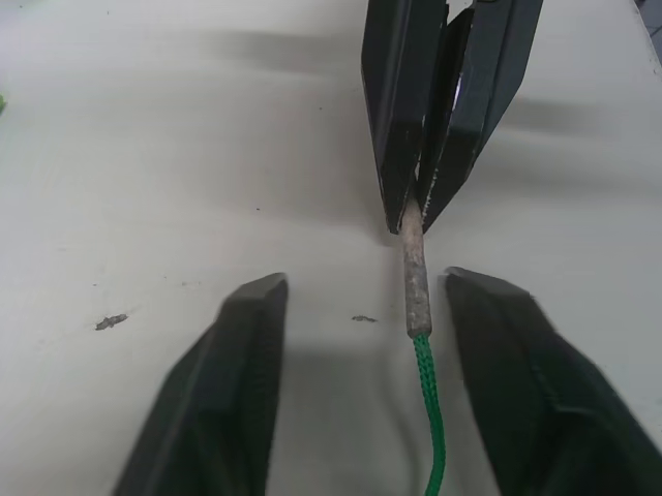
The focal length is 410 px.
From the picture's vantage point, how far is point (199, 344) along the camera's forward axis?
0.250ft

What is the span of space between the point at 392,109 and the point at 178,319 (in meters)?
0.066

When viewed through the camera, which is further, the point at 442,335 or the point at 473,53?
the point at 442,335

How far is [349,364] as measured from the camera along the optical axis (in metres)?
0.090

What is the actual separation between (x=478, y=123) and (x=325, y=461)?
0.073 m

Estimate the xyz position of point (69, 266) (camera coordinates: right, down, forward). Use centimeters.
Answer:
(-6.6, 0.5, 10.2)

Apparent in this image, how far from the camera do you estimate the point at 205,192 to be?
0.362 feet

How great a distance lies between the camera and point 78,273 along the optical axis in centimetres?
10.1

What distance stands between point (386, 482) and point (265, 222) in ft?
0.215

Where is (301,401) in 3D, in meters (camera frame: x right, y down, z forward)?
(-0.006, 0.033, 0.086)

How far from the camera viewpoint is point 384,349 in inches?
3.63

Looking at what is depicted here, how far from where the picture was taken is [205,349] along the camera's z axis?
0.070 metres

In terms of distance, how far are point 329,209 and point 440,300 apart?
0.037m

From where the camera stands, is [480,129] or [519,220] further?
[519,220]

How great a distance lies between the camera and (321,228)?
0.106 meters

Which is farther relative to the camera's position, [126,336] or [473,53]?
[126,336]

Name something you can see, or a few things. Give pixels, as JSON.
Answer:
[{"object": "lace", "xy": [433, 414]}]

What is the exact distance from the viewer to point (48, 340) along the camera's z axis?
0.304ft
